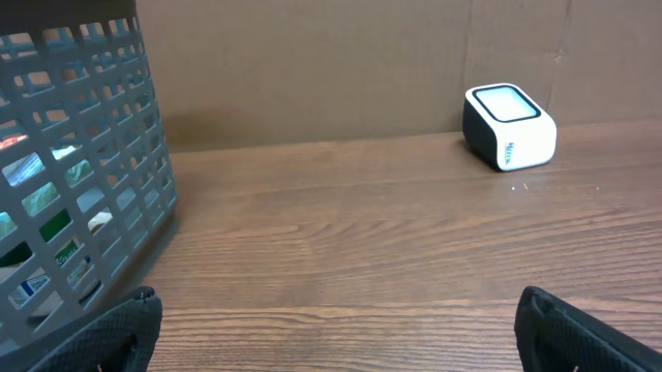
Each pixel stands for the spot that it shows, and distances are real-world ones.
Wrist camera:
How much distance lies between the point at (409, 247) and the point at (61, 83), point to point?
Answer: 33.3 cm
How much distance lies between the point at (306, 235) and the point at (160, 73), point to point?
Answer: 44.7 cm
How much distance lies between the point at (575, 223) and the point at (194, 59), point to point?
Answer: 62.0 cm
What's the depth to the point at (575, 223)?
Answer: 36.1 cm
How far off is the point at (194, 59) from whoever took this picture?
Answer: 59.5 cm
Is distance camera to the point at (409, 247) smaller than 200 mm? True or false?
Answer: False
